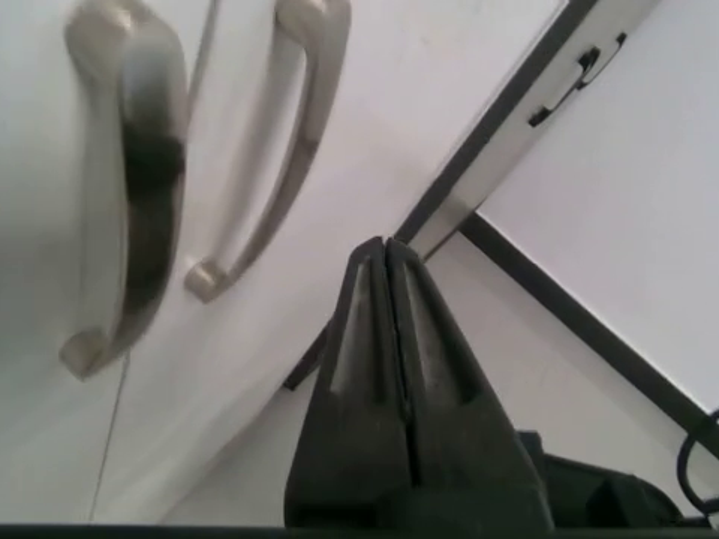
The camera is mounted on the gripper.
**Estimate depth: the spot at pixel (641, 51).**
approximately 33.1 in

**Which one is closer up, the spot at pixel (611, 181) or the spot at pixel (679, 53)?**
the spot at pixel (679, 53)

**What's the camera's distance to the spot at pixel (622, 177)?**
approximately 37.5 in

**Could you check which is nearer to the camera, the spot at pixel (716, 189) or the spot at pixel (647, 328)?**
the spot at pixel (716, 189)

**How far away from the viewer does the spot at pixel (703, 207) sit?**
approximately 36.1 in

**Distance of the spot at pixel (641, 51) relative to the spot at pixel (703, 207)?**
approximately 12.1 in

